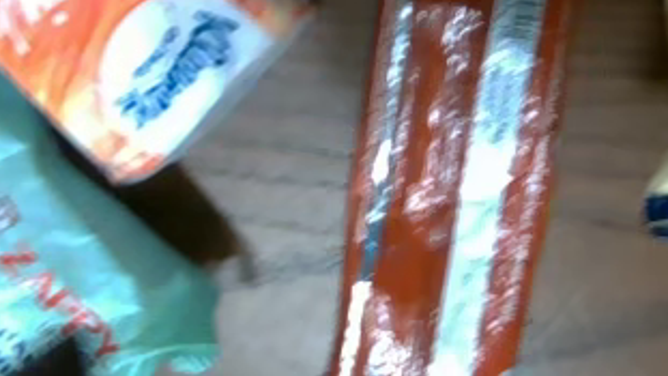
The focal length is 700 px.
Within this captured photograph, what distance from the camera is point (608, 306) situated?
0.170 metres

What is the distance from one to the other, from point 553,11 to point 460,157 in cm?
4.0

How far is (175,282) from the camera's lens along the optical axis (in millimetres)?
165

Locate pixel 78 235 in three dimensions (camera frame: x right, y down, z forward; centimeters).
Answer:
(-5.4, 1.0, 15.6)

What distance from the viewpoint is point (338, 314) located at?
0.182 m

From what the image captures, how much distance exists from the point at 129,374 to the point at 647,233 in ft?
0.402

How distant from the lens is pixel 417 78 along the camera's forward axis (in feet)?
0.523

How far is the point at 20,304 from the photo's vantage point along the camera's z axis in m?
0.156

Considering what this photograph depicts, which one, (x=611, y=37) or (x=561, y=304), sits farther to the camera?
(x=561, y=304)

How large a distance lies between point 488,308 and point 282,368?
0.186 feet

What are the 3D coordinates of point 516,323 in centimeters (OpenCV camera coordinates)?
(4.6, 3.4, 17.5)

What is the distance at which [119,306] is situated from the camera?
0.157 metres

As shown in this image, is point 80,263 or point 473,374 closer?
point 80,263

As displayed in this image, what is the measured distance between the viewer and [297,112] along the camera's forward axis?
16.7 centimetres

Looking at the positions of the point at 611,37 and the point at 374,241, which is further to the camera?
the point at 374,241

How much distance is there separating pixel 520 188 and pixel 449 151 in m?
0.019

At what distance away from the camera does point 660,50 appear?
0.149 m

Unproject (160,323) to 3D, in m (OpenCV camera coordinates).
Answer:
(-0.038, 0.029, 0.160)

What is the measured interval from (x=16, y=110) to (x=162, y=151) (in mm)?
38

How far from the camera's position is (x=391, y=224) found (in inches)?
6.77

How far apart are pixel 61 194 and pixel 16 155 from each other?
0.040 ft
